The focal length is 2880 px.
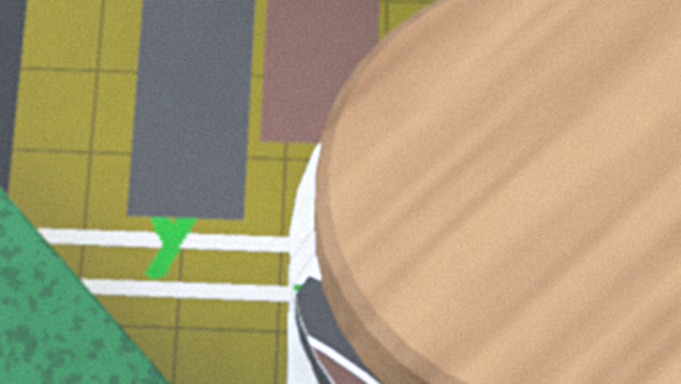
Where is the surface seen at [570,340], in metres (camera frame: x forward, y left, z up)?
(0.406, -0.032, -0.021)

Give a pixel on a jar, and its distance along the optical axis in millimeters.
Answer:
(558, 332), 407 millimeters

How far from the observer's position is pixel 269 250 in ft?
1.860

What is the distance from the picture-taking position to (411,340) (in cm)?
40.5

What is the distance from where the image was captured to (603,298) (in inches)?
16.13

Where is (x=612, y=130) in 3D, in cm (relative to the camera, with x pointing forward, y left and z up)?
(42.4, -4.0, 0.9)

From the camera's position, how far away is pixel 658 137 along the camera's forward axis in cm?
42.4

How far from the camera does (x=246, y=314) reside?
559mm

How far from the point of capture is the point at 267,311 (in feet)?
1.837

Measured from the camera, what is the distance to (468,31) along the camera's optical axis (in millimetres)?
432

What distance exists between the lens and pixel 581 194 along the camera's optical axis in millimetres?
418
